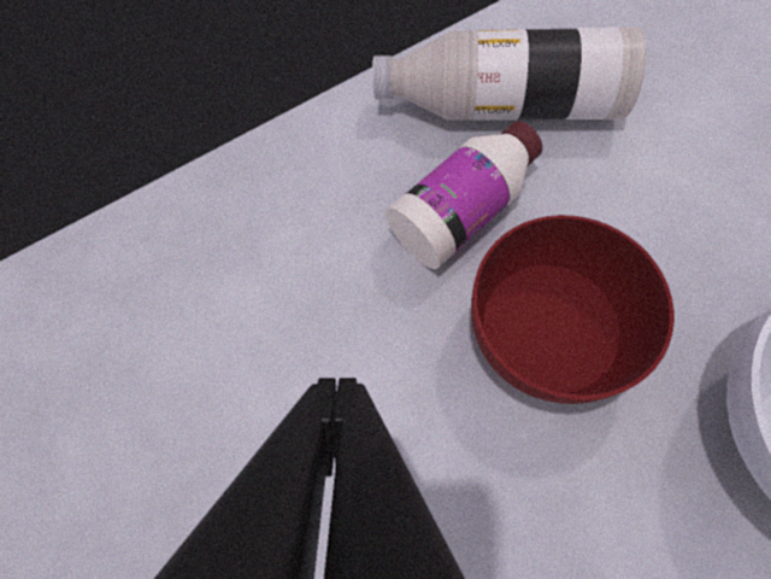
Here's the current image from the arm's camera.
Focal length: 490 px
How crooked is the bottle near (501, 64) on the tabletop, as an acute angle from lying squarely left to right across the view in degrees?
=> 3
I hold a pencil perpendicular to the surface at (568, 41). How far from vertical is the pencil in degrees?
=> 0
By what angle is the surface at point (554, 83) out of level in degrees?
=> 54
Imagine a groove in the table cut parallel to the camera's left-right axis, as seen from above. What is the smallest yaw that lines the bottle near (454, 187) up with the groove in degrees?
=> 43
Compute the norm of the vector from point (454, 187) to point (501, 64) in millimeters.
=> 99
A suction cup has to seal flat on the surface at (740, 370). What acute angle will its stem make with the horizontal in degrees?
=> 7
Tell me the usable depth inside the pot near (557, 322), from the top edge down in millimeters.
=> 48
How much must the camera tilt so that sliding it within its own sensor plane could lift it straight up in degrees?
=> 68
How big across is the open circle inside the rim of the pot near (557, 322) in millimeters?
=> 104
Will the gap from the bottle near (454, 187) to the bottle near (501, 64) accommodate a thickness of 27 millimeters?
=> No.
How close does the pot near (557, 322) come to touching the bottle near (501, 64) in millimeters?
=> 101
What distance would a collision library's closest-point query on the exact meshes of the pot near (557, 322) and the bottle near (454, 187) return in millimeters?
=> 23
